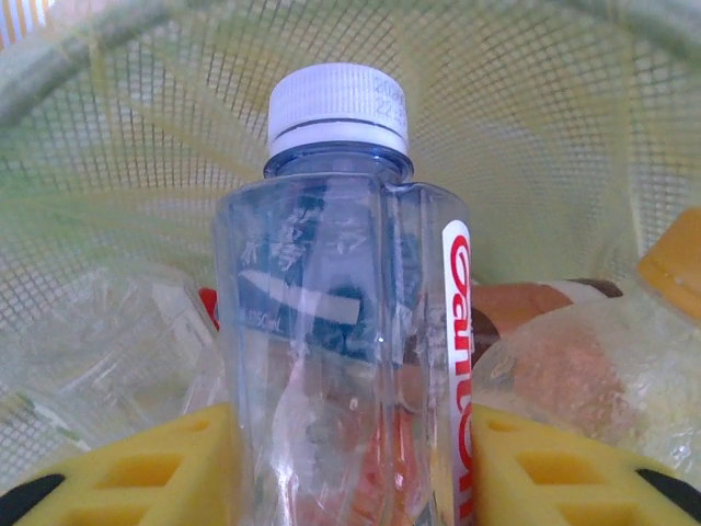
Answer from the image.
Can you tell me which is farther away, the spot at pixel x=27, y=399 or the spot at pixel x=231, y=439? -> The more distant is the spot at pixel x=27, y=399.
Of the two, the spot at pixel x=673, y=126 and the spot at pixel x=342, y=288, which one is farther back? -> Probably the spot at pixel x=673, y=126.
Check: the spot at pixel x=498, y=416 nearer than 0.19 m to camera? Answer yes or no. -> Yes.
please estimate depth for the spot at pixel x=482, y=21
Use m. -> I'd estimate 0.11 m.
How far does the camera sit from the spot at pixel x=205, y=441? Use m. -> 0.07 m from the camera.
